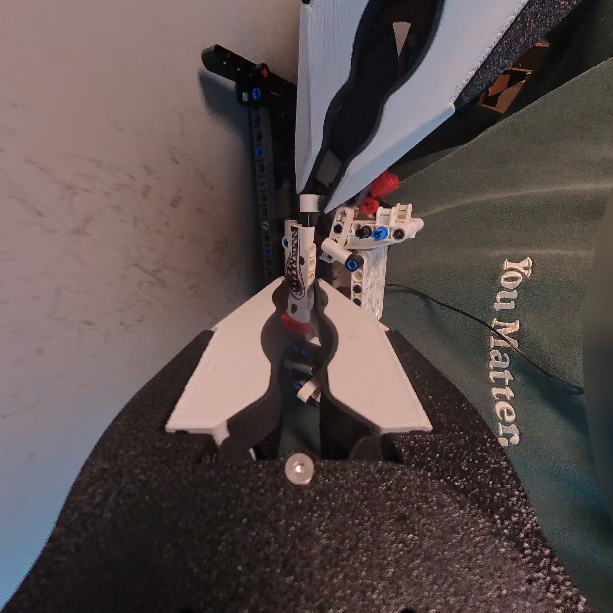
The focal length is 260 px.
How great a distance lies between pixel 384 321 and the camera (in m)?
0.215

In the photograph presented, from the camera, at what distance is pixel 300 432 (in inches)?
9.80

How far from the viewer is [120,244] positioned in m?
0.107

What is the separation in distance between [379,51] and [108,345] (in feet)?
0.823

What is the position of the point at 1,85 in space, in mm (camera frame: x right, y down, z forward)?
(-83, -60, 70)

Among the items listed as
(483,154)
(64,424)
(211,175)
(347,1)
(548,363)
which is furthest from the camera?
(483,154)

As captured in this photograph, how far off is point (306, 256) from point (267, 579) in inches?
4.65

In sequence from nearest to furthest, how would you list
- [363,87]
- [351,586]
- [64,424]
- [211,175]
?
[351,586]
[64,424]
[211,175]
[363,87]

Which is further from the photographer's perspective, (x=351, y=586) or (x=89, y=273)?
(x=89, y=273)

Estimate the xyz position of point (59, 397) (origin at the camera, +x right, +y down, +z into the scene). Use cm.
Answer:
(-9.8, 3.6, 10.2)

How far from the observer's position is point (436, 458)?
0.058m

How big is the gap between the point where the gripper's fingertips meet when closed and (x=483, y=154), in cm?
20.2

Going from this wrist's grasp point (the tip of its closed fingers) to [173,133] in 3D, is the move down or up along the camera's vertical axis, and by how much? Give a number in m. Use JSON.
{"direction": "up", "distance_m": 0.062}

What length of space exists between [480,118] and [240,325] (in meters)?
0.392

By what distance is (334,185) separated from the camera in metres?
0.120

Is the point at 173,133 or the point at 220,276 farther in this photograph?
the point at 220,276

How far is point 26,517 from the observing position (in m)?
0.103

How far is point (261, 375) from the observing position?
0.078 meters

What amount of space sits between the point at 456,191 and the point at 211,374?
0.242 meters

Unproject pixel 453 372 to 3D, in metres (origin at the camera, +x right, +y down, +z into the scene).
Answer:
(0.104, 0.047, 0.182)

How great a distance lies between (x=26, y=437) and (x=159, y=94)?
0.468 ft

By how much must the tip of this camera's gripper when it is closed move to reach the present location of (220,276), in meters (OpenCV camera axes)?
(-0.054, -0.004, 0.010)

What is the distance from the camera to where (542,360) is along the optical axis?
16.2cm

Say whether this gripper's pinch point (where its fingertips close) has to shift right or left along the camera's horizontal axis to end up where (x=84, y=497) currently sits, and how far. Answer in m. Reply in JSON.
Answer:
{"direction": "left", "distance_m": 0.044}

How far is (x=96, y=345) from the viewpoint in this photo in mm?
109

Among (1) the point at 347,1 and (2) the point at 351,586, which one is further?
(1) the point at 347,1

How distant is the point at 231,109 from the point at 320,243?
0.084 metres
